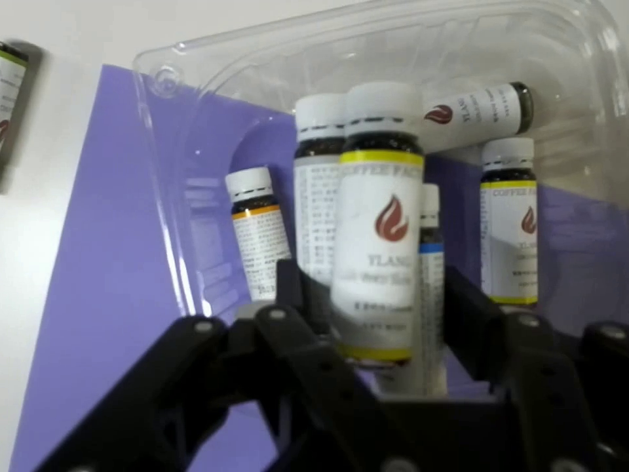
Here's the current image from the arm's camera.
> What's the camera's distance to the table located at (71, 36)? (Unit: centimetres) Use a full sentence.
The depth of the table located at (71, 36) is 24.6 cm.
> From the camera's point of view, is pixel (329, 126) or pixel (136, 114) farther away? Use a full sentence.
Between pixel (136, 114) and pixel (329, 126), the greater distance from the camera belongs to pixel (136, 114).
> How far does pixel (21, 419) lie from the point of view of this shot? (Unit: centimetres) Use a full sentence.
From the viewpoint of this photo, pixel (21, 419) is 26.1 cm away.
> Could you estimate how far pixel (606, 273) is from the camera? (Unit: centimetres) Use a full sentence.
The camera depth at pixel (606, 273) is 25.2 cm.
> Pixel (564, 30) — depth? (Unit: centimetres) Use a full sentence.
The camera sees pixel (564, 30) at a depth of 24.4 cm.
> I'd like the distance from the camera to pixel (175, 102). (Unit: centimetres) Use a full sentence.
Pixel (175, 102) lies at roughly 24.7 cm from the camera.
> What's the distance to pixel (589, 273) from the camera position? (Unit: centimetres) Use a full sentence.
From the viewpoint of this photo, pixel (589, 273) is 25.2 cm away.
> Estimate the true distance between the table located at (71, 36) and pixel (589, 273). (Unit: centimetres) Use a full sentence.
In the real scene, the table located at (71, 36) and pixel (589, 273) are separated by 29.3 cm, point to point.
